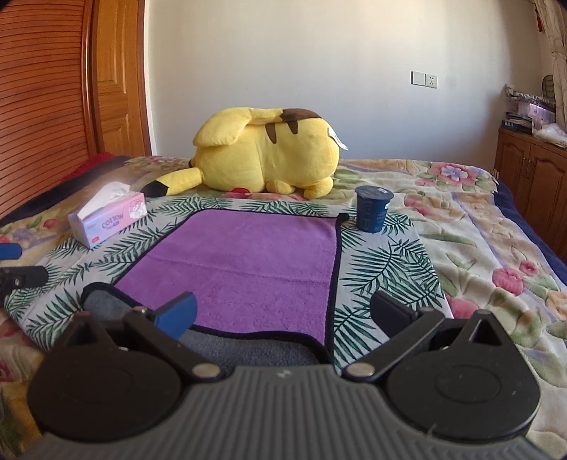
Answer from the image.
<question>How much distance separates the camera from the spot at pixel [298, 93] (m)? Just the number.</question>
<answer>1.433</answer>
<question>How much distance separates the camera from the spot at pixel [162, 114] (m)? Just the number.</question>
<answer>1.663</answer>
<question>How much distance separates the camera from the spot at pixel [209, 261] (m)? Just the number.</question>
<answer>0.353</answer>
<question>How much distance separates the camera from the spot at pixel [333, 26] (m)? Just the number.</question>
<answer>1.175</answer>
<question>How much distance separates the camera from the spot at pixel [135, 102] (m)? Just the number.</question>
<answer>1.496</answer>
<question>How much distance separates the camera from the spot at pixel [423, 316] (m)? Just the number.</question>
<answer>0.080</answer>
